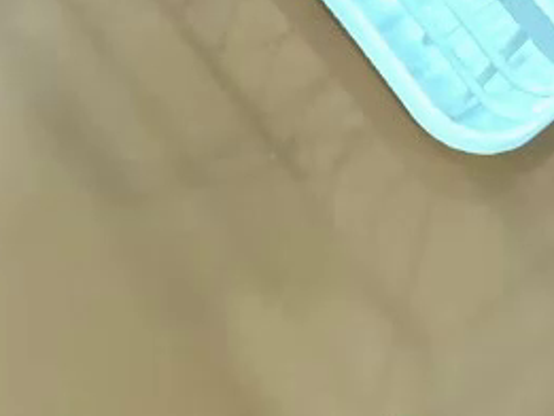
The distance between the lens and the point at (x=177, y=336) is 28.7 cm.
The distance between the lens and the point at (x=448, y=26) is 30.3 cm.
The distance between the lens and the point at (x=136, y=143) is 29.7 cm.
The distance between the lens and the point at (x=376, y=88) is 30.3 cm.
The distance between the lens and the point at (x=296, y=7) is 30.7 cm.
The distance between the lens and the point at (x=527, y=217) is 29.8 cm.
